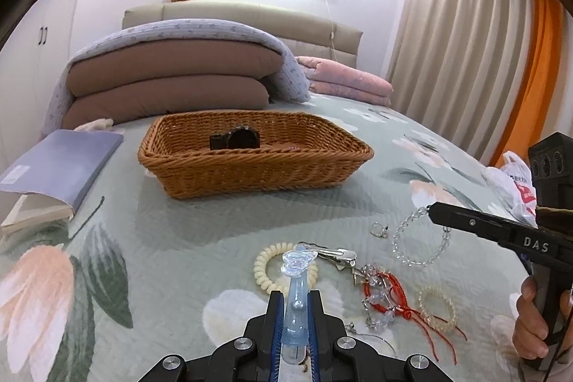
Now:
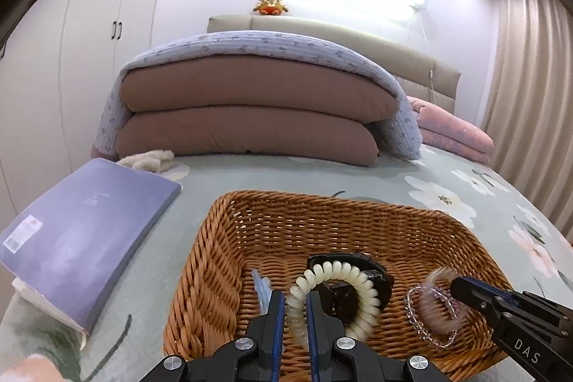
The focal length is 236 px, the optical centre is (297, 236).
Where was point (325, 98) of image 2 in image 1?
[223, 63]
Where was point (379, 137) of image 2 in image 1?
[274, 88]
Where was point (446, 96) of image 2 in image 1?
[348, 53]
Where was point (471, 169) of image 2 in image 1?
[367, 108]
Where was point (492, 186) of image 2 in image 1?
[387, 118]
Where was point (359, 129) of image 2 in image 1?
[252, 82]
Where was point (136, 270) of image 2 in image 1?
[103, 178]
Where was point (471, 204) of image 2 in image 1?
[355, 124]
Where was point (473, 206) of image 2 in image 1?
[356, 126]
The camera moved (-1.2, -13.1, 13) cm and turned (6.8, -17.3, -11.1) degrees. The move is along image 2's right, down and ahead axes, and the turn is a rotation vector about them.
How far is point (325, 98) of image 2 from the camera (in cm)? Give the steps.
Match in image 1: (223, 63)
Lens distortion: too large to triangulate
Depth ~ 42.8 cm
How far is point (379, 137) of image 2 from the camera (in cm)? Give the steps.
Match in image 1: (274, 88)
Lens distortion: too large to triangulate
Depth ~ 60.7 cm
